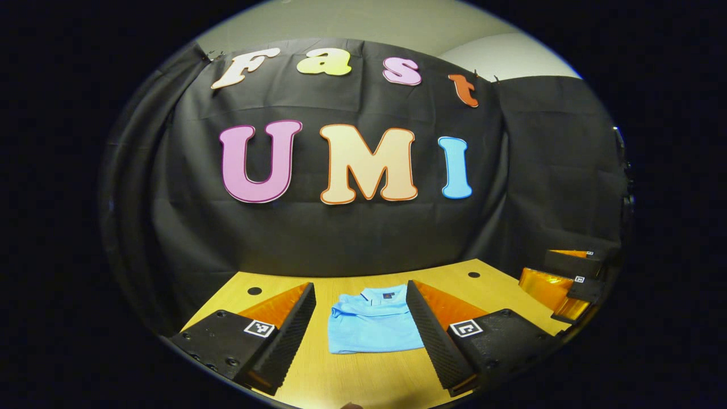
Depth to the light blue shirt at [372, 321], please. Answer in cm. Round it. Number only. 37
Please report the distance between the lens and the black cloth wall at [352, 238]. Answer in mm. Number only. 601
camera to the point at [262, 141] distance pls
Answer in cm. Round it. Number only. 50
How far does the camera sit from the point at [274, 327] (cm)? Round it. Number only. 6
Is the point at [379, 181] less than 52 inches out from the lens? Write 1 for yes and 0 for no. 1
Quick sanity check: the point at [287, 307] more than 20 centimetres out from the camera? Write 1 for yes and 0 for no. 0
